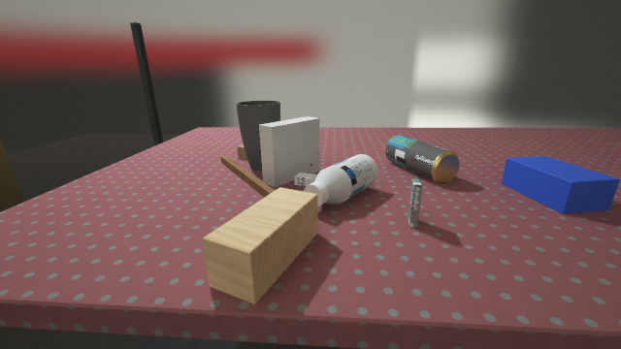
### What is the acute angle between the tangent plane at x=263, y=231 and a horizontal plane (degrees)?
0

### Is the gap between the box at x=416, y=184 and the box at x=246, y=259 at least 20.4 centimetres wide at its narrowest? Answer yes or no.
no

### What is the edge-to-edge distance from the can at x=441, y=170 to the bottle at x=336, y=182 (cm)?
8.2

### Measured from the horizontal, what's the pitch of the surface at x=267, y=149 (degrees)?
90

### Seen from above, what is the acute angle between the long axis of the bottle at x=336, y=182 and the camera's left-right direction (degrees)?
50

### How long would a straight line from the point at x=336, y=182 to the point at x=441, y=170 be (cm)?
18.7

